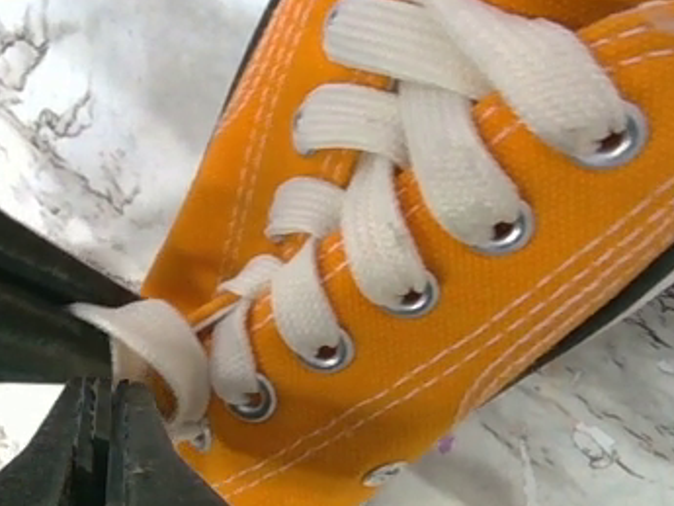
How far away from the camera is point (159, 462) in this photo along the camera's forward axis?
0.322 feet

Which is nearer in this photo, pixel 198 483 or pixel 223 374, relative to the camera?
pixel 198 483

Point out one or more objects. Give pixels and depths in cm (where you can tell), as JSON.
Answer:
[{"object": "shoe", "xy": [506, 225], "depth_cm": 12.3}, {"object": "lace", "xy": [157, 344]}]

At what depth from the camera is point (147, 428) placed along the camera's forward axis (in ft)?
0.36

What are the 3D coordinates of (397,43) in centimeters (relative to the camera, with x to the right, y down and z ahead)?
(0.8, -2.9, 12.4)

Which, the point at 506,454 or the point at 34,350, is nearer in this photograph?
the point at 34,350

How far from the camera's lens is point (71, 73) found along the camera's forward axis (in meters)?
0.24

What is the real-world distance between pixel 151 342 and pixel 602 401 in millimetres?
86

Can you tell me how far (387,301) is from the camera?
0.13 m

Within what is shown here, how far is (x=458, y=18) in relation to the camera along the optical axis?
0.378ft

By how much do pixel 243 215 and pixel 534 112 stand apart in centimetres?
6.5

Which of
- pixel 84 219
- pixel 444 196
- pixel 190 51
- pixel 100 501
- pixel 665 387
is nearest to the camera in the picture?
pixel 100 501

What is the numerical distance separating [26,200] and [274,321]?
16.6cm

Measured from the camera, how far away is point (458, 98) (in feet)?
0.39

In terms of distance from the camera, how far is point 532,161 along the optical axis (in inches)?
4.59

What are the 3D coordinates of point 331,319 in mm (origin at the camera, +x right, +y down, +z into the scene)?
(-1, 10, 132)

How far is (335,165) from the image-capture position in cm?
13.8

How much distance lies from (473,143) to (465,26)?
0.049 ft
